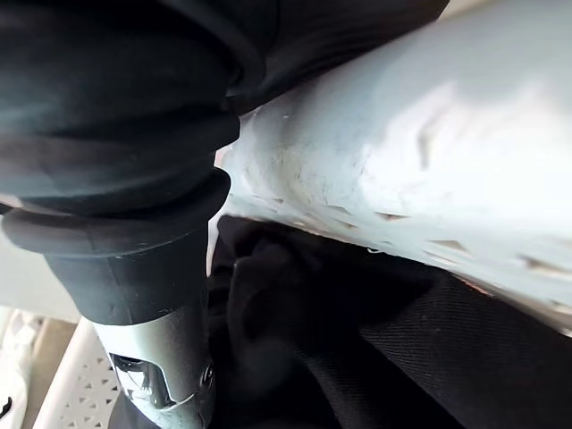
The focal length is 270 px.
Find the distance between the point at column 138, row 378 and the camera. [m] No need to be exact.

0.08

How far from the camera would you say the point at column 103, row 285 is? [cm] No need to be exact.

6

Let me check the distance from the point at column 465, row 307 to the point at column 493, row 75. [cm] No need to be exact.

6

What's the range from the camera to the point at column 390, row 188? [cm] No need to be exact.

6

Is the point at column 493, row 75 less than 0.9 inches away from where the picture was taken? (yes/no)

no

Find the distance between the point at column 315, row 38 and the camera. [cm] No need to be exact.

7

